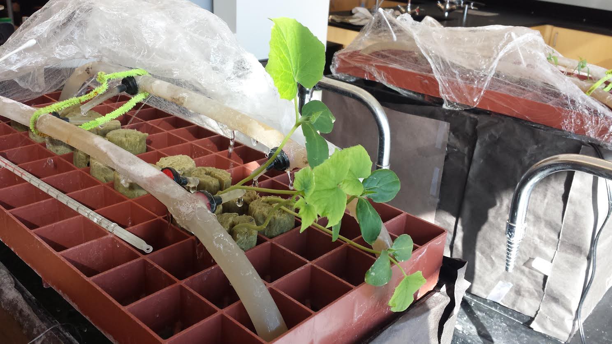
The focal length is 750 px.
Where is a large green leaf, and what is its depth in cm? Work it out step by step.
Location: (293, 57)
Opposite edges: (290, 18), (295, 96)
Size in the image = sqrt((295 - 290)^2 + (96 - 18)^2) = 78 px
Actual size ≈ 5.1 cm
Distance from the camera = focal length * actual size / size in the image = 750 * 5.1 / 78 = 49.0 cm
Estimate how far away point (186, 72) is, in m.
0.732
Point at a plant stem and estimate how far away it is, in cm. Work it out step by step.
Location: (339, 236)
Opposite edges: (280, 208), (379, 253)
Size in the image = sqrt((379 - 280)^2 + (253 - 208)^2) = 109 px
Actual size ≈ 8.1 cm
Distance from the camera = focal length * actual size / size in the image = 750 * 8.1 / 109 = 55.7 cm
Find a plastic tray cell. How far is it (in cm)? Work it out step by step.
Location: (171, 311)
Opposite edges: (130, 312), (214, 307)
Size in the image = sqrt((214 - 130)^2 + (312 - 307)^2) = 84 px
Actual size ≈ 5.5 cm
Distance from the camera = focal length * actual size / size in the image = 750 * 5.5 / 84 = 49.1 cm
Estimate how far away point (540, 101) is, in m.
0.886
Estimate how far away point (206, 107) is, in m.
0.646
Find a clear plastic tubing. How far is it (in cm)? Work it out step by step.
Location: (102, 98)
Opposite edges: (81, 110), (125, 85)
Size in the image = sqrt((125 - 81)^2 + (110 - 85)^2) = 51 px
Actual size ≈ 4.7 cm
Distance from the camera = focal length * actual size / size in the image = 750 * 4.7 / 51 = 69.1 cm
